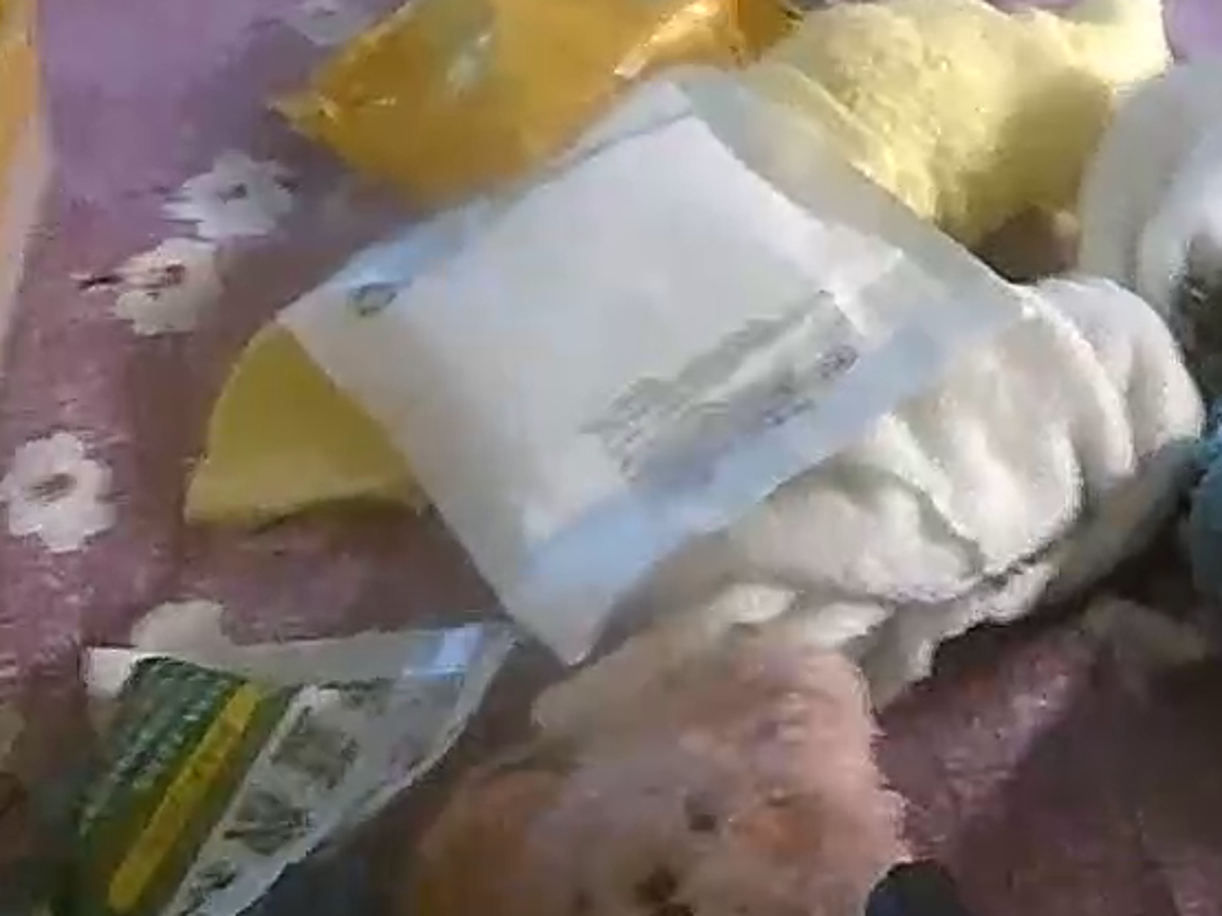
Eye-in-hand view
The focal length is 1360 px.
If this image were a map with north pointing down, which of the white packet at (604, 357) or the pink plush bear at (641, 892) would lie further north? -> the pink plush bear
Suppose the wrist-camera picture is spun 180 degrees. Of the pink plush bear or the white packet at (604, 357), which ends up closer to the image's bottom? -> the white packet
